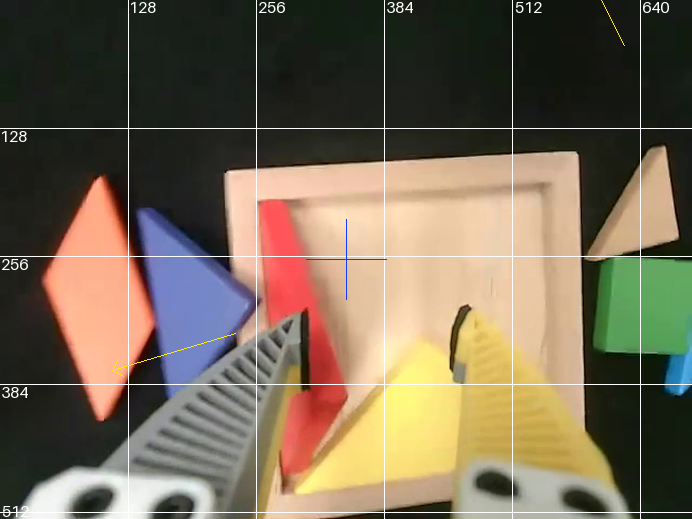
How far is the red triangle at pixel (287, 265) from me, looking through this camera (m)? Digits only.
0.160

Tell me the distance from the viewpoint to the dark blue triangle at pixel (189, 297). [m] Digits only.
0.154

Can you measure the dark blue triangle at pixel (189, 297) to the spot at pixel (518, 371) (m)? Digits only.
0.099

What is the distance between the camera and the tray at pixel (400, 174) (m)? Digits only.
0.170

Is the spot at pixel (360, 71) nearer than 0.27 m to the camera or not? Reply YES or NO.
YES.

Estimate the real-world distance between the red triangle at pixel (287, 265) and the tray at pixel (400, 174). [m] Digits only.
0.051

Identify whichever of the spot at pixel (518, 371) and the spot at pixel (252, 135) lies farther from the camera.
spot at pixel (252, 135)

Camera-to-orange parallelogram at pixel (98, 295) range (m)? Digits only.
0.154

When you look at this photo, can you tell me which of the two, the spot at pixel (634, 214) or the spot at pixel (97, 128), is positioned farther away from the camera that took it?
spot at pixel (634, 214)

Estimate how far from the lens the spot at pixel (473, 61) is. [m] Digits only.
0.174

